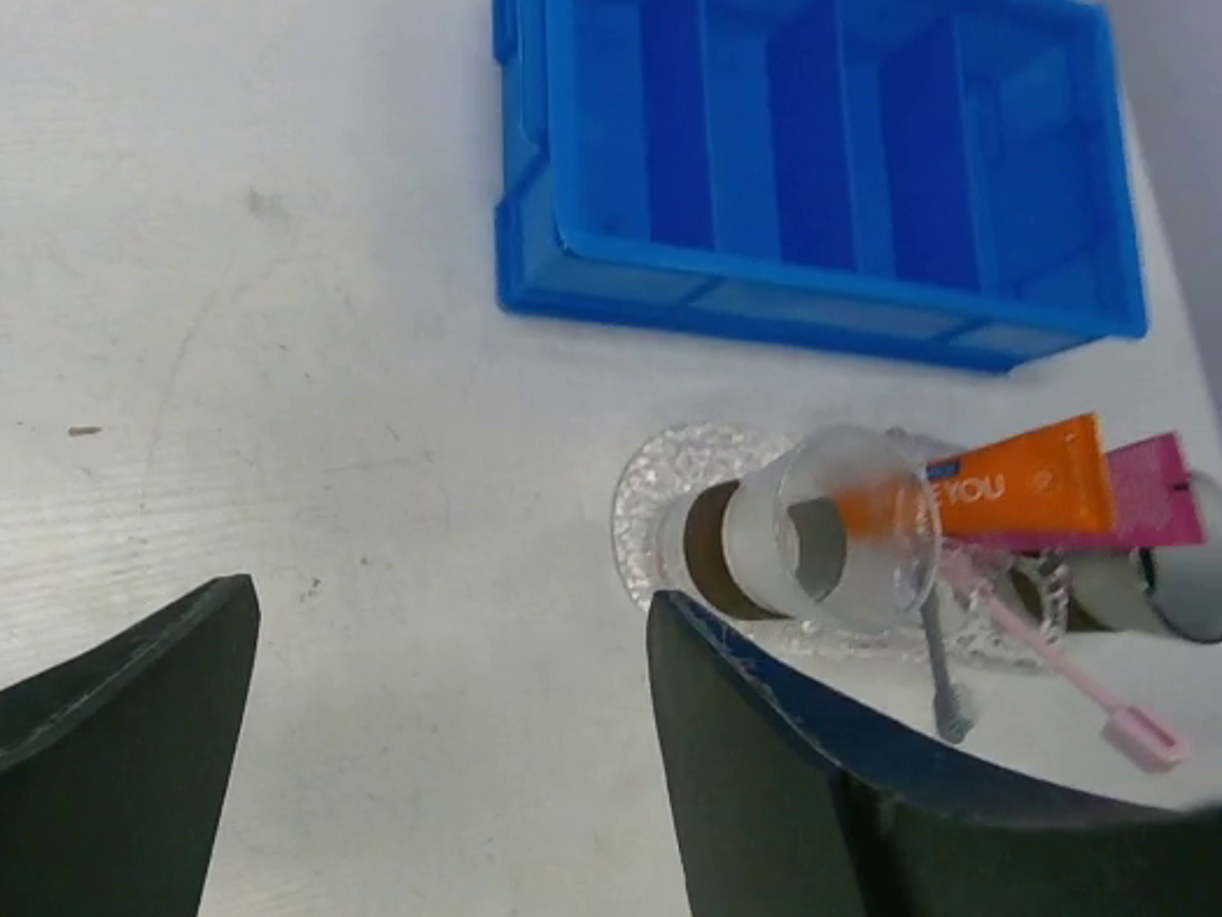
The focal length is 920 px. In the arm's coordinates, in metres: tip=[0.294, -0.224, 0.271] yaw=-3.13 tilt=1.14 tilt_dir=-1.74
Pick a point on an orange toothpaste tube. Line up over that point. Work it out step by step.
Orange toothpaste tube: at (1038, 479)
Where the gripper would land: (248, 667)
Offset right in the image ≈ 0.289 m
Offset up in the image ≈ 0.075 m
Image right, in the arm's axes = (cos(yaw), sin(yaw)) = (cos(-3.13), sin(-3.13)) = (-1.000, -0.012)
Image up, in the arm's axes = (-sin(yaw), cos(yaw)) = (0.012, -1.000)
Move = offset right × image right + offset up × image up = 0.289 × (-1.000, -0.012) + 0.075 × (0.012, -1.000) = (-0.288, -0.078) m
New position = tip + move = (0.294, -0.224) + (-0.288, -0.078) = (0.006, -0.302) m
Length of the move = √((-0.288)² + (-0.078)²) = 0.298 m
Already lined up (within 0.02 m)? 0.298 ≥ 0.02, so no
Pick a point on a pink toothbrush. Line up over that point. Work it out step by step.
Pink toothbrush: at (1132, 729)
Where the gripper would land: (248, 667)
Offset right in the image ≈ 0.346 m
Offset up in the image ≈ -0.023 m
Image right, in the arm's axes = (cos(yaw), sin(yaw)) = (cos(-3.13), sin(-3.13)) = (-1.000, -0.012)
Image up, in the arm's axes = (-sin(yaw), cos(yaw)) = (0.012, -1.000)
Move = offset right × image right + offset up × image up = 0.346 × (-1.000, -0.012) + (-0.023) × (0.012, -1.000) = (-0.346, 0.019) m
New position = tip + move = (0.294, -0.224) + (-0.346, 0.019) = (-0.052, -0.205) m
Length of the move = √((-0.346)² + 0.019²) = 0.347 m
Already lined up (within 0.02 m)? 0.347 ≥ 0.02, so no
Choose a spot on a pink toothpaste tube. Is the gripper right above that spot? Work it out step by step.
Pink toothpaste tube: at (1160, 514)
Where the gripper would land: (248, 667)
Offset right in the image ≈ 0.340 m
Offset up in the image ≈ 0.062 m
Image right, in the arm's axes = (cos(yaw), sin(yaw)) = (cos(-3.13), sin(-3.13)) = (-1.000, -0.012)
Image up, in the arm's axes = (-sin(yaw), cos(yaw)) = (0.012, -1.000)
Move = offset right × image right + offset up × image up = 0.340 × (-1.000, -0.012) + 0.062 × (0.012, -1.000) = (-0.339, -0.066) m
New position = tip + move = (0.294, -0.224) + (-0.339, -0.066) = (-0.045, -0.290) m
Length of the move = √((-0.339)² + (-0.066)²) = 0.345 m
Lined up (within 0.02 m)? 0.345 ≥ 0.02, so no
